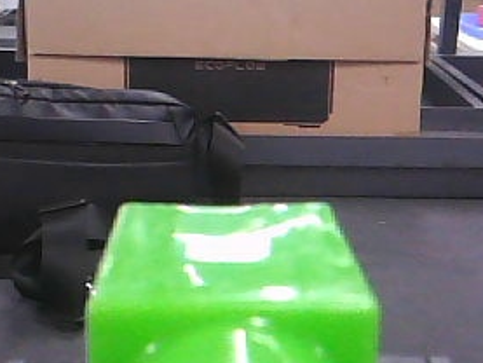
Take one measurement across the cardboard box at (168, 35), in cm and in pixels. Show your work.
True size ~ 45.1 cm
Edge pixels: (23, 32), (425, 41)
Size in pixels = sqrt((425 - 23)**2 + (41 - 32)**2) = 402 px
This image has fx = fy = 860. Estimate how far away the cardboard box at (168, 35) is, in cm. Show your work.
Depth = focal length * true size / size in pixels = 860 * 45.1 / 402 = 96.5 cm
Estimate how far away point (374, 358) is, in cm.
8.8
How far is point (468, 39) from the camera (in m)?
2.188
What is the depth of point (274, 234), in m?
0.102
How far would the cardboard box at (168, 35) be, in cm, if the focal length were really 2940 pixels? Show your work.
Depth = focal length * true size / size in pixels = 2940 * 45.1 / 402 = 329.8 cm
